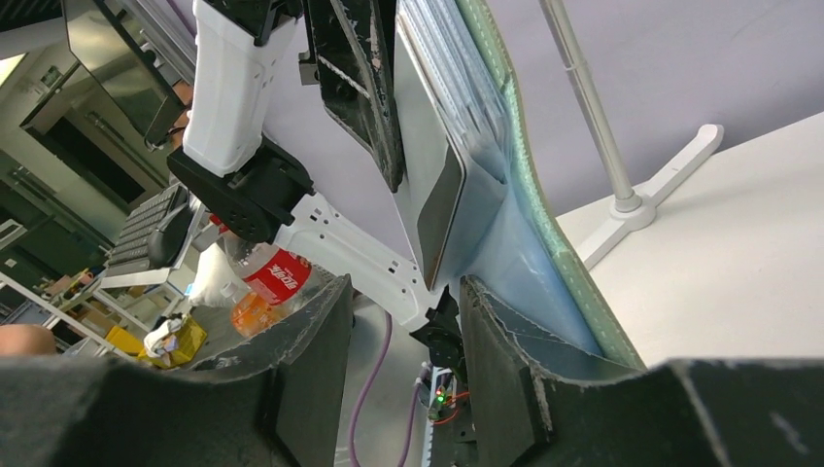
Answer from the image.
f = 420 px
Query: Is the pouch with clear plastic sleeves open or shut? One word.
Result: Open
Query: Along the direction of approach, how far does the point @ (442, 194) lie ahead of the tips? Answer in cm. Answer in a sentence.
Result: The forward distance from the fingertips along the gripper's pointing direction to the point @ (442, 194) is 0.5 cm.
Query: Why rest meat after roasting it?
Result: To help it keep its juices
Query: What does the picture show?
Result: A tilted wrist-camera view shows a white and black robot arm with a dark gripper beside a pouch of clear plastic sleeves, with a white table on the right and a cluttered room on the left.
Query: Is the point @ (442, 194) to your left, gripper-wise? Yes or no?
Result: no
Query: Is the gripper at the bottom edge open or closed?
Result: The gripper is open, with a gap between its fingers.
